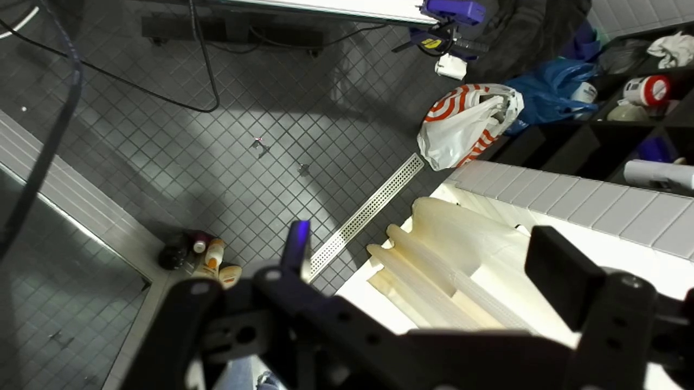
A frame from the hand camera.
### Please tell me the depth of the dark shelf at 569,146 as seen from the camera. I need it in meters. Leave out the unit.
1.290

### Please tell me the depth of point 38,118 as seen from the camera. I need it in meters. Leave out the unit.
1.282

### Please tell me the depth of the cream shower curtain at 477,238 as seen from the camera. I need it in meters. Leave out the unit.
1.188

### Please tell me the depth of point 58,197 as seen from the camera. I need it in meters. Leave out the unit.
1.122

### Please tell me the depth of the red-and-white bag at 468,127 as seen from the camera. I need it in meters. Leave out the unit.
1.412

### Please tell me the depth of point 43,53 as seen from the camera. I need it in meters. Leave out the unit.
1.251

